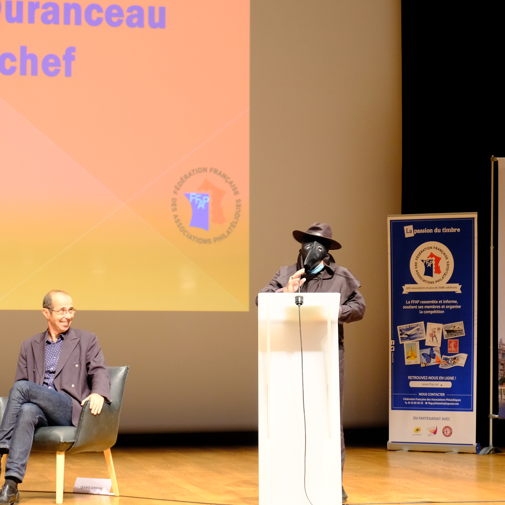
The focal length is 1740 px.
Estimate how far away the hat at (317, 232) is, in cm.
1058.0
